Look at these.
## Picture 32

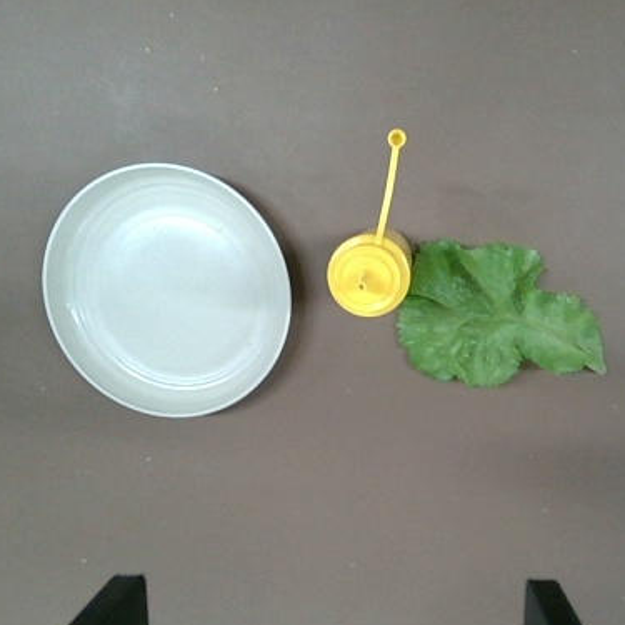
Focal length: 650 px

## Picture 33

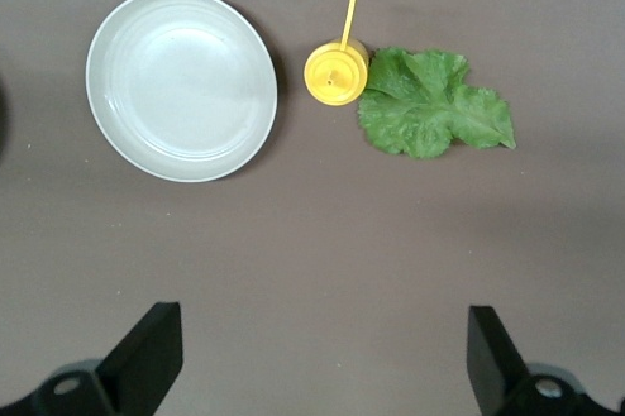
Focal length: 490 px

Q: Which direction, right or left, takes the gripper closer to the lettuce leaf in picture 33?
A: Right
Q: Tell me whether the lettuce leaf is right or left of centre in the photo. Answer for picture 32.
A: Right
